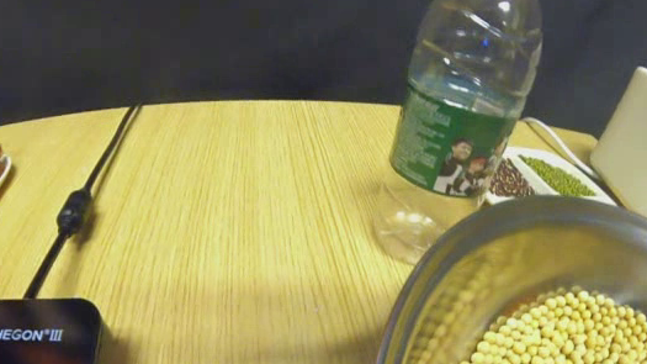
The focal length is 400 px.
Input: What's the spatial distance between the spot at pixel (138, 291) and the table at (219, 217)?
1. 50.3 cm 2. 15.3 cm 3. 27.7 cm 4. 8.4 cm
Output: 4. 8.4 cm
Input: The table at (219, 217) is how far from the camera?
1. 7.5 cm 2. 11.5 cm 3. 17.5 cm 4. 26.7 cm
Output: 4. 26.7 cm
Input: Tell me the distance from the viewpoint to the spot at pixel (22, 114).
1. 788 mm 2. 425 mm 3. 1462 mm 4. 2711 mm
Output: 2. 425 mm
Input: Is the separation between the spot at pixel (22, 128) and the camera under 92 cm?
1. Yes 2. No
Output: 1. Yes
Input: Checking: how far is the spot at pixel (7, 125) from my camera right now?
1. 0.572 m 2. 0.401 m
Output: 2. 0.401 m
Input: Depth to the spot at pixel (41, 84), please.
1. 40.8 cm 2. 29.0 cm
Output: 1. 40.8 cm
